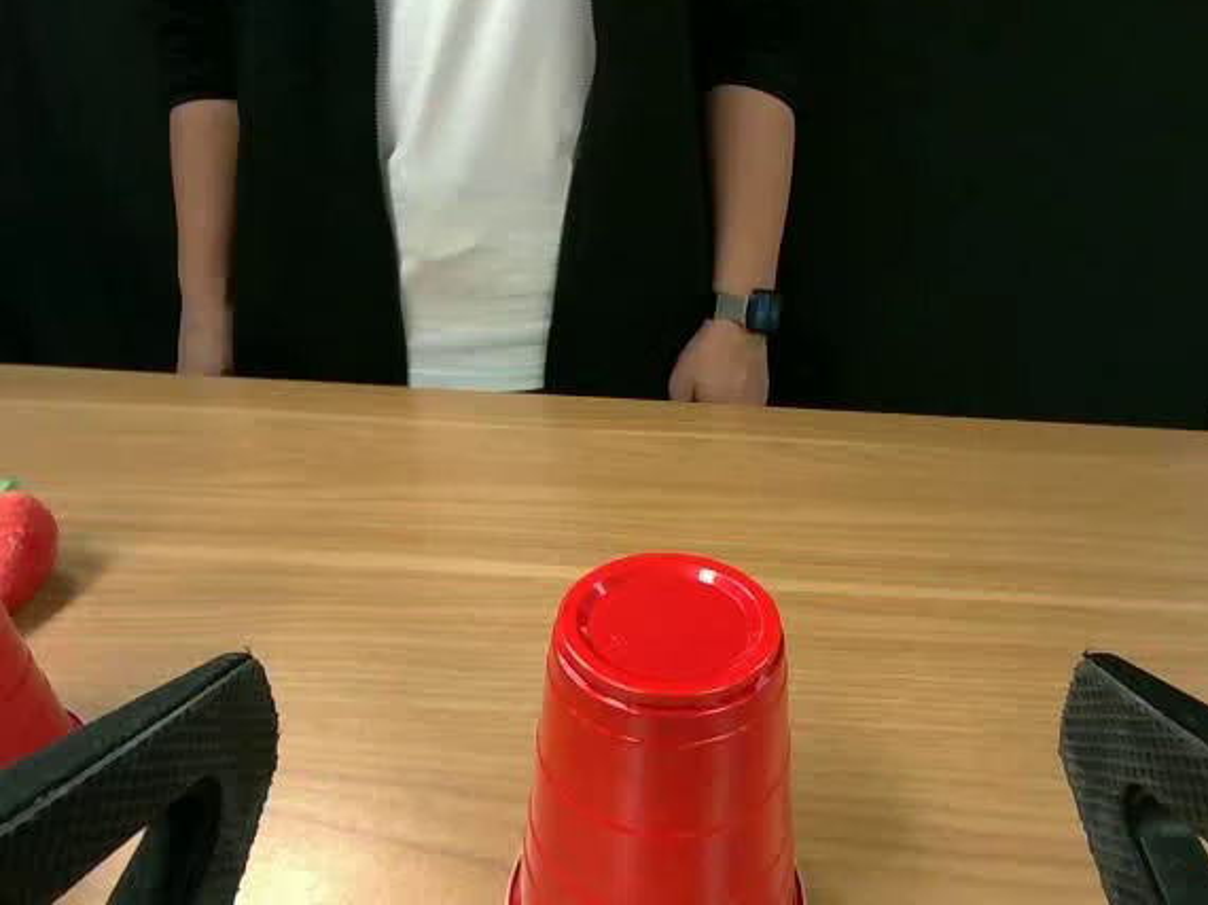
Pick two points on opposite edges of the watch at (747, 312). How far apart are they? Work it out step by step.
Physical size ≈ 5.5 cm
Edge pixels: (713, 312), (780, 312)
Size in the image = 780 − 713 = 67 px
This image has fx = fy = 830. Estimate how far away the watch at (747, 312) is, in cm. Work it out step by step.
Depth = focal length × physical size ÷ size in the image = 830 × 5.5 ÷ 67 = 68.1 cm
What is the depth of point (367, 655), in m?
0.370
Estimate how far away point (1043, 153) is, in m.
0.759
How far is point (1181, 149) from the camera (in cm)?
76.6
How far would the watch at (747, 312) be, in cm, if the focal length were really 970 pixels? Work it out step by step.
Depth = focal length × physical size ÷ size in the image = 970 × 5.5 ÷ 67 = 79.6 cm
